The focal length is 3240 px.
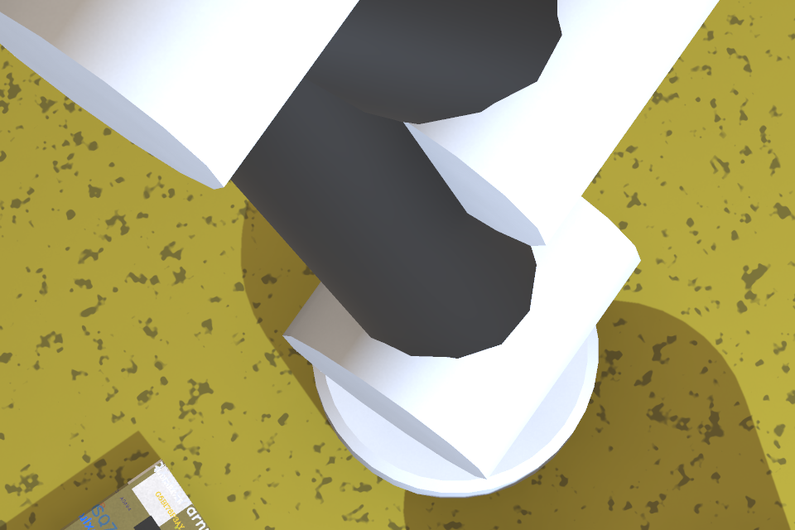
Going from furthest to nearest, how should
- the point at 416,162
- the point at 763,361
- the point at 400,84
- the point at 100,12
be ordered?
the point at 763,361
the point at 416,162
the point at 400,84
the point at 100,12

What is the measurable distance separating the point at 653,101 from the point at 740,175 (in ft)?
0.139

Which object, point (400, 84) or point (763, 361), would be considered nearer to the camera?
point (400, 84)

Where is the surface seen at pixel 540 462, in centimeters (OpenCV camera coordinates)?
(5.1, 7.1, 115.8)

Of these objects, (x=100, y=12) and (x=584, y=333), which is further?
(x=584, y=333)

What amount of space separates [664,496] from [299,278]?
157 millimetres

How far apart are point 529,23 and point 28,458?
41.7cm

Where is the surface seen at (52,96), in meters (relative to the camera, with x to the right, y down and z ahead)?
(-0.129, -0.063, 1.210)

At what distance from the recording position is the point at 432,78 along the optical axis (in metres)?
0.815

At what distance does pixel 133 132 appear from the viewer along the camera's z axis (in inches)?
30.62

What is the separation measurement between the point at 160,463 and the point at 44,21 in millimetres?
470

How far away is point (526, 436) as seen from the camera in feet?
3.793

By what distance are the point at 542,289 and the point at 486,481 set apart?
0.177m

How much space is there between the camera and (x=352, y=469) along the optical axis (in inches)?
46.84

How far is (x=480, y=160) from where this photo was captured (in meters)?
0.843

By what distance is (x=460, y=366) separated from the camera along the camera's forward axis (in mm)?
986

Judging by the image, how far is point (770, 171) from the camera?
3.954ft

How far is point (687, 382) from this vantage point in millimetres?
1194

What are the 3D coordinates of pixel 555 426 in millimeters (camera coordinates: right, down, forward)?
(56, 58, 1157)

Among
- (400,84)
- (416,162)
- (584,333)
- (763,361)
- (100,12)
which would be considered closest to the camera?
(100,12)

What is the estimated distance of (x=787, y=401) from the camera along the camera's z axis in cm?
119.3

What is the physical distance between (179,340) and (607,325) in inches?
6.23
